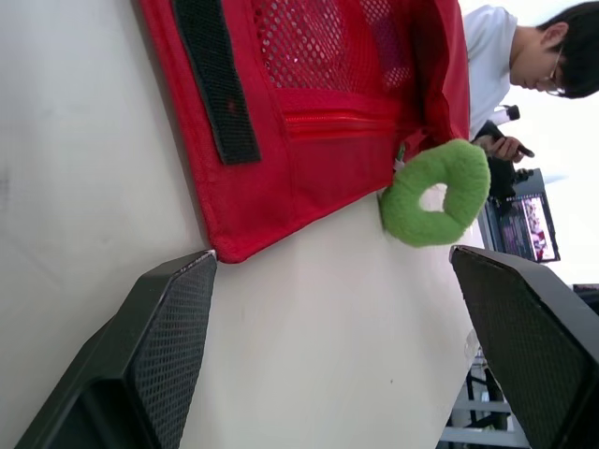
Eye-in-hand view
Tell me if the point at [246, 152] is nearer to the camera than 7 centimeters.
no
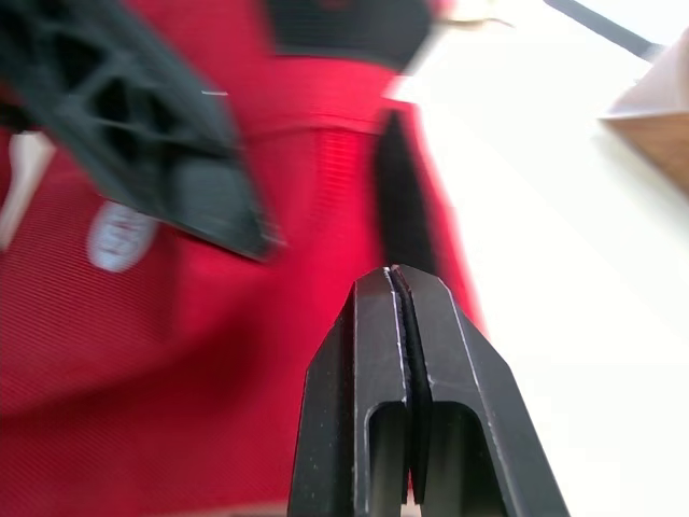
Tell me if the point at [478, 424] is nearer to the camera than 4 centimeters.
no
